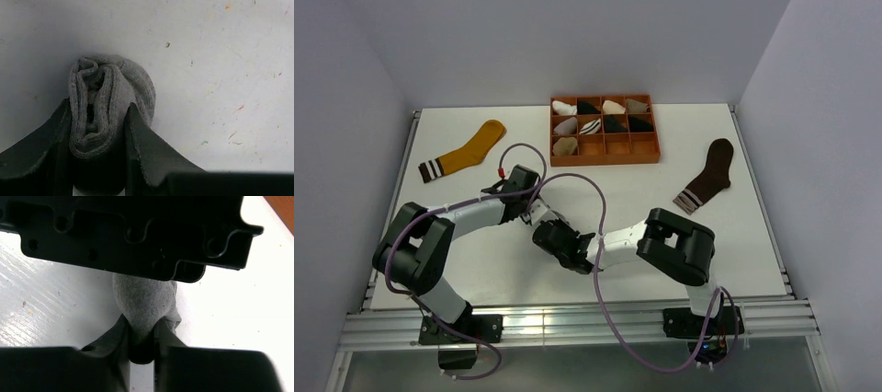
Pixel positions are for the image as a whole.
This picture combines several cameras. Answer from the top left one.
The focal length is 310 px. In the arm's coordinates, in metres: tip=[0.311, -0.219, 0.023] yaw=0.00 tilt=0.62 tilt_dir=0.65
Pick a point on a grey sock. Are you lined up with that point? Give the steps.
Grey sock: pixel (112, 81)
Spot straight below the gripper: (88, 91)
Offset right in the image ≈ 0.005 m
Offset up in the image ≈ 0.013 m
Image right, in the arm's axes = (cos(yaw), sin(yaw)) = (cos(0.00), sin(0.00)) = (1.000, 0.000)
Image up, in the arm's axes = (-sin(yaw), cos(yaw)) = (0.000, 1.000)
Move = offset right * image right + offset up * image up = 0.005 * (1.000, 0.000) + 0.013 * (0.000, 1.000) = (0.005, 0.013) m
Goal = tip + move = (0.311, -0.219) + (0.005, 0.013) = (0.316, -0.206) m
Length of the move = sqrt(0.005^2 + 0.013^2) = 0.014 m
Lined up (within 0.02 m)? 0.014 < 0.02, so yes
